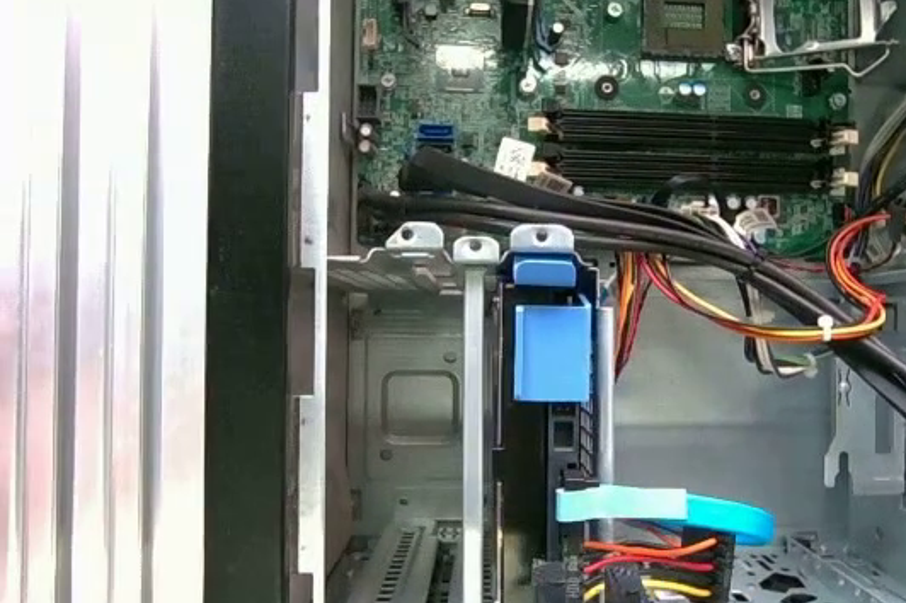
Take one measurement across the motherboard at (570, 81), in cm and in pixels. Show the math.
Real size ≈ 24.5 cm
Edge pixels: (356, 81), (848, 81)
Size in the image = 848 − 356 = 492 px
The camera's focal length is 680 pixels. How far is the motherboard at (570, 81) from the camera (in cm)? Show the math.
Depth = focal length × real size ÷ size in the image = 680 × 24.5 ÷ 492 = 33.9 cm
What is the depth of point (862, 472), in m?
0.296
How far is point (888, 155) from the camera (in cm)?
33.6
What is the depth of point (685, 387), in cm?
35.1
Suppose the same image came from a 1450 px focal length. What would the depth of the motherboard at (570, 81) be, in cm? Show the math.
Depth = focal length × real size ÷ size in the image = 1450 × 24.5 ÷ 492 = 72.2 cm
